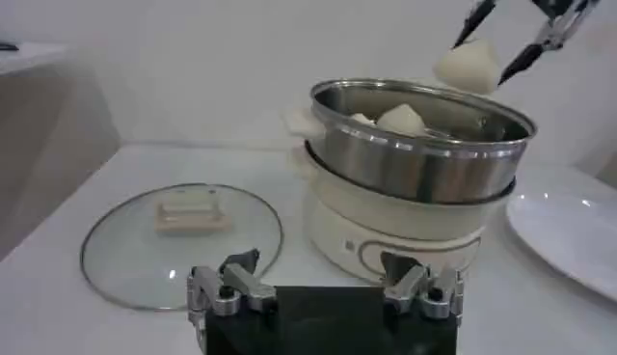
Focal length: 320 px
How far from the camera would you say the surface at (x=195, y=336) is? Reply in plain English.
13.9 inches, roughly.
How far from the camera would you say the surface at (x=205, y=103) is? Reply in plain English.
28.6 inches, roughly.
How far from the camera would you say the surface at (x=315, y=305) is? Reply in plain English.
5.0 inches, roughly.
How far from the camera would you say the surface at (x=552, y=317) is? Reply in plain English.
16.1 inches, roughly.
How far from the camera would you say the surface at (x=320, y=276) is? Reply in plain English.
17.5 inches, roughly.
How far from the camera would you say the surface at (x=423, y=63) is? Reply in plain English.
27.7 inches, roughly.
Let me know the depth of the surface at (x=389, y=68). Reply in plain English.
Looks like 27.8 inches.
